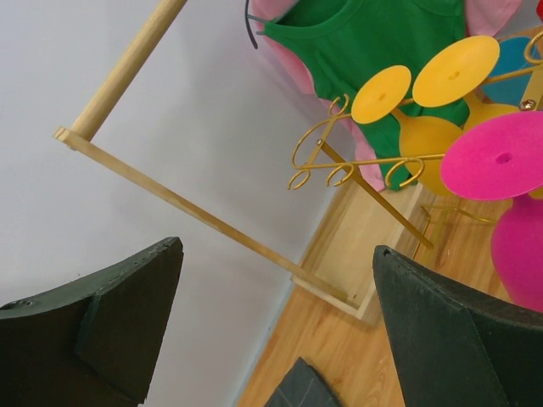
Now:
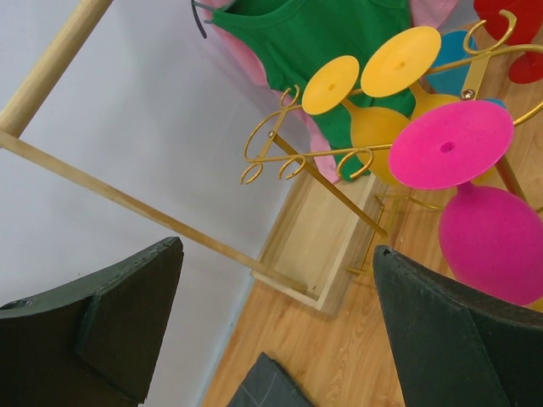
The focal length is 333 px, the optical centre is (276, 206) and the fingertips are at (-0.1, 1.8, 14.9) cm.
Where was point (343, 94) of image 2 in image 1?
[393, 104]
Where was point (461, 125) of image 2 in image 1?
[519, 136]
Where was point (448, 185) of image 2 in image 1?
[503, 196]
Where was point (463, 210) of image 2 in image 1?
[519, 224]
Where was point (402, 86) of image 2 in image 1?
[456, 96]
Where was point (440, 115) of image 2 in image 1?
[497, 126]
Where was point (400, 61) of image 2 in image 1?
[454, 71]
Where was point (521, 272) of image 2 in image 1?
out of view
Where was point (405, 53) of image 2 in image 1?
[459, 63]
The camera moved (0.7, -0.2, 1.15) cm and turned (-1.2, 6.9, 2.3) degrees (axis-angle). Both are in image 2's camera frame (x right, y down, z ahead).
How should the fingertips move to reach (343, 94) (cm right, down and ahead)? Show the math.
Same point in image 1: (393, 104)
Lens distortion: small
With the camera's turn undone = (393, 104) rotated by (1.2, -6.9, -2.3) degrees = (346, 96)
Parallax in x = 346 - 343 = 3 px, too small to triangulate
Depth by eye ~ 33.5 cm
Right of the camera = (x - centre x) * depth / focal length = (343 - 276) * 33.5 / 333 = 6.7 cm
Down from the camera = (y - centre y) * depth / focal length = (94 - 206) * 33.5 / 333 = -11.3 cm
Offset = (right, down, depth) - fingertips = (6.7, -11.3, 33.5) - (-0.1, 1.8, 14.9) = (6.8, -13.1, 18.6) cm
Would the fingertips close on that exact spot? no
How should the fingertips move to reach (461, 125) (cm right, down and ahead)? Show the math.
Same point in image 1: (519, 136)
Lens distortion: small
With the camera's turn undone = (519, 136) rotated by (1.2, -6.9, -2.3) degrees = (460, 126)
Parallax in x = 460 - 461 = -1 px, too small to triangulate
Depth by eye ~ 21.4 cm
Right of the camera = (x - centre x) * depth / focal length = (461 - 276) * 21.4 / 333 = 11.9 cm
Down from the camera = (y - centre y) * depth / focal length = (125 - 206) * 21.4 / 333 = -5.2 cm
Offset = (right, down, depth) - fingertips = (11.9, -5.2, 21.4) - (-0.1, 1.8, 14.9) = (12.0, -7.0, 6.5) cm
Would the fingertips close on that exact spot? no
